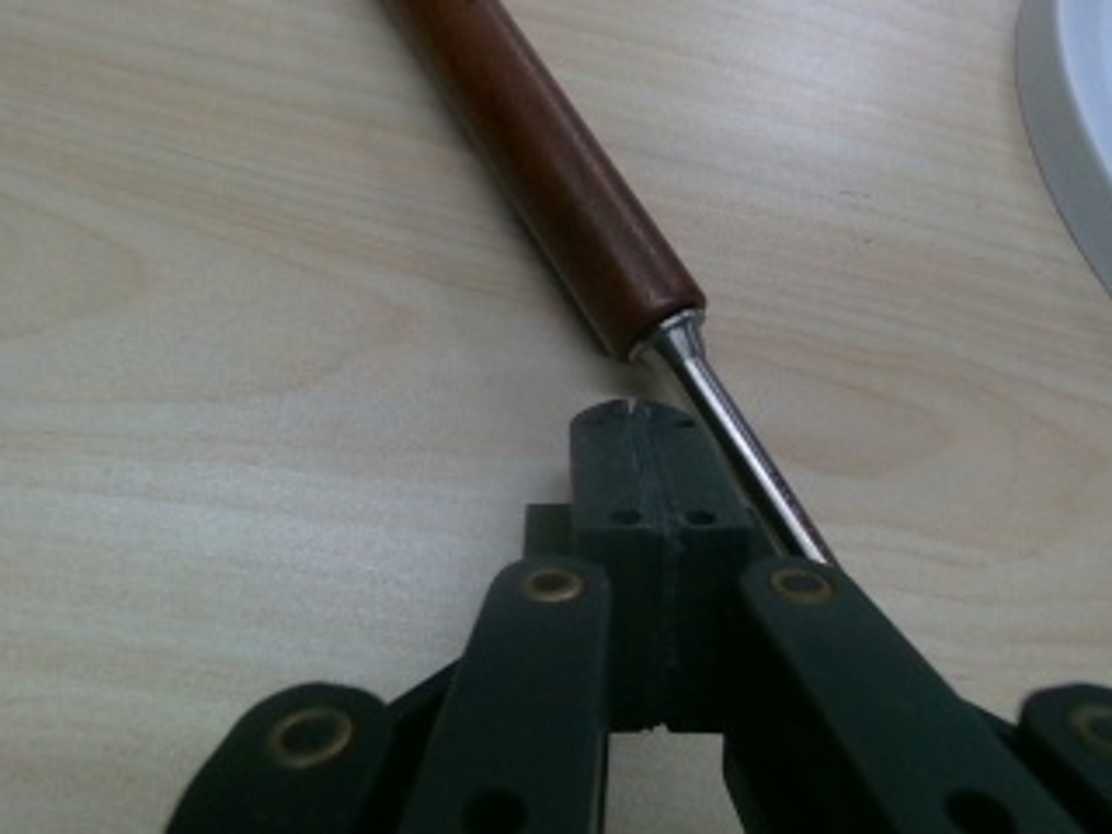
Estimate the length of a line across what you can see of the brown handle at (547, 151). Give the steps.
Physical size ≈ 1.8 cm
Endpoints: (503, 181), (586, 125)
Apparent size = √((586 − 503)² + (181 − 125)²) = 100 px
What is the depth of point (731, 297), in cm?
14.2
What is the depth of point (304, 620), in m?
0.109
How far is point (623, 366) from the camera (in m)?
0.132
